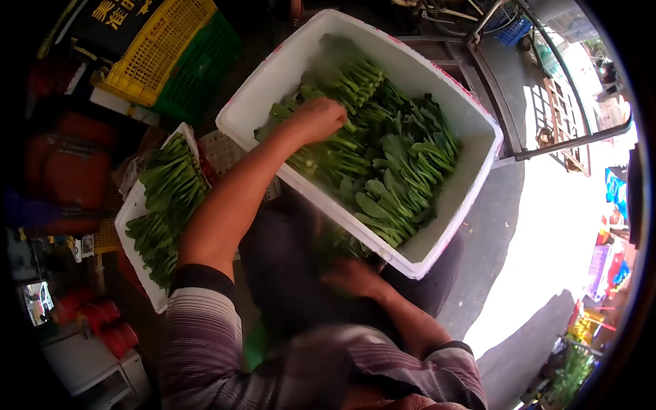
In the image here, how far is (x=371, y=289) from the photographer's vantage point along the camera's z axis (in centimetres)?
40.1

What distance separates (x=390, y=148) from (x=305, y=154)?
21.7 centimetres

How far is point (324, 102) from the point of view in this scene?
1.153 ft

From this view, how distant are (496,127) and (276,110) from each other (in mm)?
592

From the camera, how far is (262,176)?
0.30 meters

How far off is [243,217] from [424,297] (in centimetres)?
43.0

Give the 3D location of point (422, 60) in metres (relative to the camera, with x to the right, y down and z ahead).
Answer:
(0.231, -0.321, 0.373)

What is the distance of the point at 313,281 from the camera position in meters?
0.42

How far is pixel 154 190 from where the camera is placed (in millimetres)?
449

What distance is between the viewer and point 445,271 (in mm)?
424

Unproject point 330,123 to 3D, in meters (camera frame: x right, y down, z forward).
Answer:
(0.013, -0.133, 0.363)

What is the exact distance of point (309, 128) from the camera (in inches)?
13.54

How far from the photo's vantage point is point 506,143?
0.61m

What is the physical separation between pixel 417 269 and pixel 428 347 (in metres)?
0.19

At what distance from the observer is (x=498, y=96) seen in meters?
0.58

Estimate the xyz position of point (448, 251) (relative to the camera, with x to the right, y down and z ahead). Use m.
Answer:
(0.301, 0.130, 0.426)
